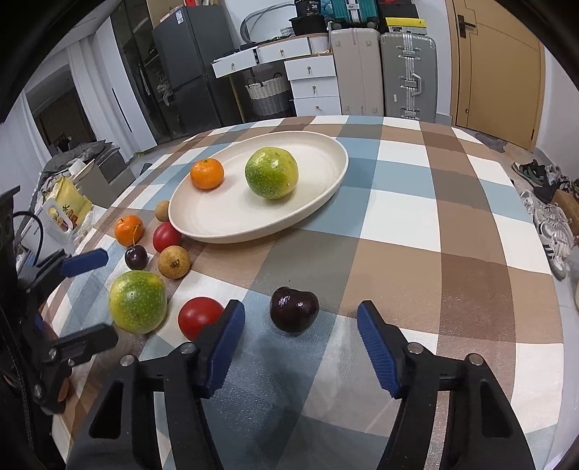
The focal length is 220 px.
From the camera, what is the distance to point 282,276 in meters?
0.168

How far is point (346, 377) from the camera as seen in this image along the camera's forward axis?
0.112 metres

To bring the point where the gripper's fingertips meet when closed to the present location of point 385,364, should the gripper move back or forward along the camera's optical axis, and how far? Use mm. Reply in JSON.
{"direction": "back", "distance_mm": 55}

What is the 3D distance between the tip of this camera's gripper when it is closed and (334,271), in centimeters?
4.6

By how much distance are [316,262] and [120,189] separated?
2017 millimetres

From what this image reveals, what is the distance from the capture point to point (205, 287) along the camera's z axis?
17.4cm

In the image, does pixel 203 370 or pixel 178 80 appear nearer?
pixel 203 370

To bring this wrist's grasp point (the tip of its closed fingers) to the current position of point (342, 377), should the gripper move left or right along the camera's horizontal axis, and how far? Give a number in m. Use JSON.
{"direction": "right", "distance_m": 0.024}

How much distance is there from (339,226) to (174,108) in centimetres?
284.6

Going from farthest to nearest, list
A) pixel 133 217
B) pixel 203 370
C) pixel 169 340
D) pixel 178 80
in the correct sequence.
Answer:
pixel 178 80, pixel 133 217, pixel 169 340, pixel 203 370

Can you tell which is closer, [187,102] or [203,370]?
[203,370]

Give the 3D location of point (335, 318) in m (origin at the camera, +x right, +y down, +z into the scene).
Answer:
(0.023, 0.045, 0.139)

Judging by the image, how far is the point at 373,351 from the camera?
0.290 feet

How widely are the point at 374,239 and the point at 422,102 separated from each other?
1.538 m

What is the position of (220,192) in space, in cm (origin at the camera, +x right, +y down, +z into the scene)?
(-10.0, -7.2, 26.1)

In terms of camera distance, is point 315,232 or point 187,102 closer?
point 315,232

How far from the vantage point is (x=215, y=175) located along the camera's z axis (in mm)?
256

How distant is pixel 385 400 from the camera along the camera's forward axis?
9.8 centimetres

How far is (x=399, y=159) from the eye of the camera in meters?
0.249

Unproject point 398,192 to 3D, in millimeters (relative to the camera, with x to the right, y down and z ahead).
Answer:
(102, -59, 207)

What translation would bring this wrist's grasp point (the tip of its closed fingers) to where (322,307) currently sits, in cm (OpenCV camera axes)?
(1.4, 0.2, 1.7)

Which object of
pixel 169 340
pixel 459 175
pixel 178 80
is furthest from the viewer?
pixel 178 80

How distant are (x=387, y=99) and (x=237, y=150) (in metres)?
1.441

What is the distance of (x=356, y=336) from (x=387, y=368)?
0.191ft

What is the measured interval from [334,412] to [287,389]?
0.103ft

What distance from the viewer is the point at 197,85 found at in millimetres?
1519

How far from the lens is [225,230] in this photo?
213 millimetres
